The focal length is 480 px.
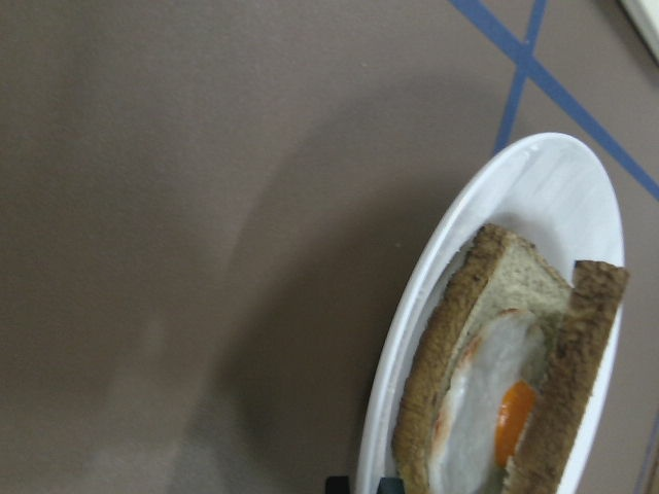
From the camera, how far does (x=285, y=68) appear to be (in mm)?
171

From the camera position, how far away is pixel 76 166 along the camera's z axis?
131 mm

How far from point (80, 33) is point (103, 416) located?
0.362ft

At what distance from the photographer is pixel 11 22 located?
11.5cm

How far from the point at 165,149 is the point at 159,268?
37 mm

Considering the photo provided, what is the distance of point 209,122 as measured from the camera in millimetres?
154

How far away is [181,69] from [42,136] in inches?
1.76

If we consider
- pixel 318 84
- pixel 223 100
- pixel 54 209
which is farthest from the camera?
pixel 318 84

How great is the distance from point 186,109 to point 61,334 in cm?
7.6

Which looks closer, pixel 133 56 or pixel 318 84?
pixel 133 56

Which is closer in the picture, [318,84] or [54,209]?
[54,209]

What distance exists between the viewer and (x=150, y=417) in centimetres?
15.6

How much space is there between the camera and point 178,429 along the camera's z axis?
16.2 centimetres

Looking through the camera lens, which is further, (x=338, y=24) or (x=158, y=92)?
(x=338, y=24)

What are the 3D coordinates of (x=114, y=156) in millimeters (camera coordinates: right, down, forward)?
(-62, -27, 137)

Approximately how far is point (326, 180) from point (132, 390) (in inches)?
3.95

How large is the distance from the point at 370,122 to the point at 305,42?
4.2cm

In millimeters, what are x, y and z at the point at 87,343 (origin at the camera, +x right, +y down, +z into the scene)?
(-72, 28, 141)

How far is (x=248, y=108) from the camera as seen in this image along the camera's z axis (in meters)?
0.163

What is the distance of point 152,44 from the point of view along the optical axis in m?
0.139

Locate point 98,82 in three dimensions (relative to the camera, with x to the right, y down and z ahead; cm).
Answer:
(-6.3, -4.6, 13.1)

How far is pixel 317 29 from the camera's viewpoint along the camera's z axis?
178 mm

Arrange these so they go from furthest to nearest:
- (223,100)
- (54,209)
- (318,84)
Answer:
(318,84) → (223,100) → (54,209)
